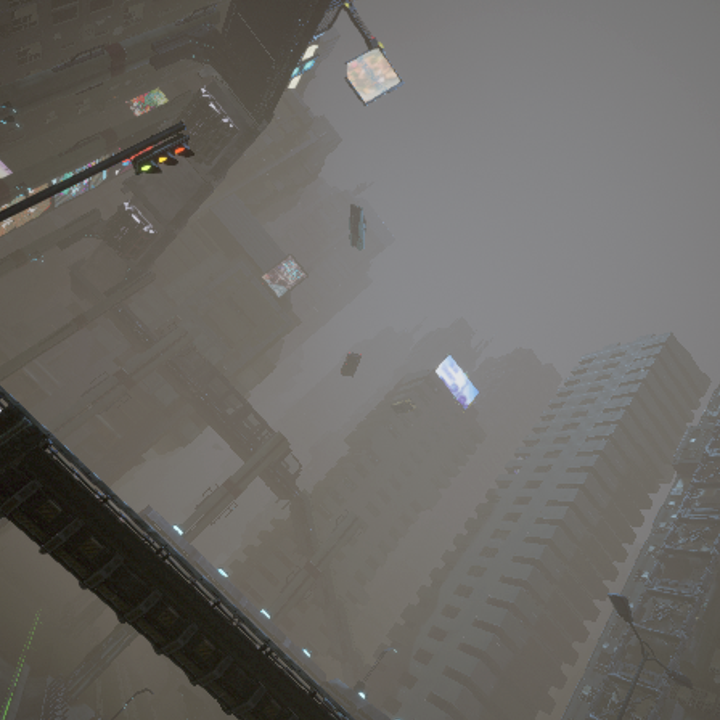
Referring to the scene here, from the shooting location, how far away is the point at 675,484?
169ft

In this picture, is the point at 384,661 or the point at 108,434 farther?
the point at 108,434

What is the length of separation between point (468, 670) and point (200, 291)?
60.1m

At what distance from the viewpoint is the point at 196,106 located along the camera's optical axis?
42287 millimetres

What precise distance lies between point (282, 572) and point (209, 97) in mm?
58880

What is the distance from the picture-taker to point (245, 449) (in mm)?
63021

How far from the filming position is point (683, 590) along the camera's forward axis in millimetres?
38502

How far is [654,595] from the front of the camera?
40097mm

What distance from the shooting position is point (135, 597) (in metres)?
13.2

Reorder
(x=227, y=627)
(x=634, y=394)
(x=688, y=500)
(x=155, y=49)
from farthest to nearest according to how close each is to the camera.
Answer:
(x=634, y=394) > (x=688, y=500) > (x=155, y=49) > (x=227, y=627)

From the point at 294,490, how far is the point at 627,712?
41.3 m

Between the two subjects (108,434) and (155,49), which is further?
(108,434)

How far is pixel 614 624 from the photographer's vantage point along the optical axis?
4320 centimetres

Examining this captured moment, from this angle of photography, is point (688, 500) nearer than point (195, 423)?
Yes

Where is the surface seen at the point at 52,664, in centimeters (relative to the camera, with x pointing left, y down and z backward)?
(2689, 2694, -4542)

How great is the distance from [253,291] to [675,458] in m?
61.3

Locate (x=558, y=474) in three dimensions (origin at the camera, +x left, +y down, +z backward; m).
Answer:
(-27.01, 15.78, -67.06)

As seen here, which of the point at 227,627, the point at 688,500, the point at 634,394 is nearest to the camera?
the point at 227,627

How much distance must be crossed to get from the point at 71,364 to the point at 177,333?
66.3ft

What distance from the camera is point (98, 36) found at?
146ft

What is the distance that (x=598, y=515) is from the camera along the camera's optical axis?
204 feet

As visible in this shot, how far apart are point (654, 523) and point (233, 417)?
48035 millimetres

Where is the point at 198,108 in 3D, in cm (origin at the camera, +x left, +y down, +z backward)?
(1235, -1928, -4237)
